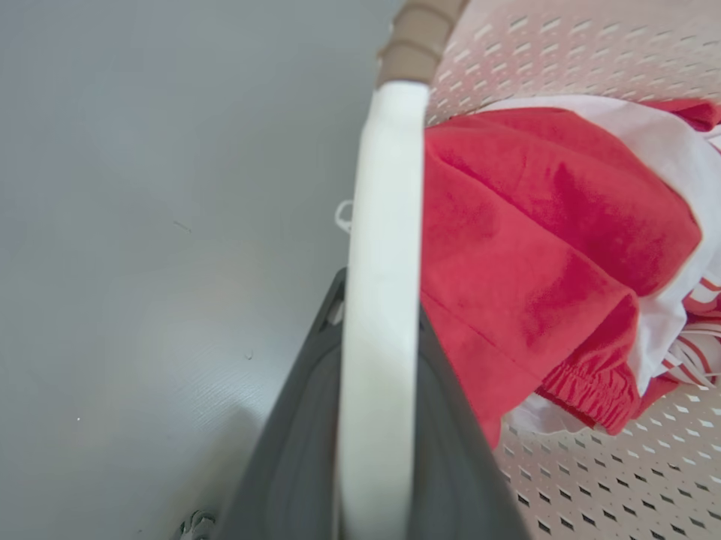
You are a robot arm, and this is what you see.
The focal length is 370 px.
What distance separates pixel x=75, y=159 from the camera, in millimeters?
212 millimeters, roughly.
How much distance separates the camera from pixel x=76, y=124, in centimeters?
The camera is 21.2 centimeters from pixel x=76, y=124.
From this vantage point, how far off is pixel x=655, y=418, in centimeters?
I'd say 21.1 centimeters.
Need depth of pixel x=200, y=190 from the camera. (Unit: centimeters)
Pixel x=200, y=190 sits about 20.9 centimeters away.
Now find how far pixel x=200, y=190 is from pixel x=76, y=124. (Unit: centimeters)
~9.0 centimeters
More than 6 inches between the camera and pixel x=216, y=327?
Yes
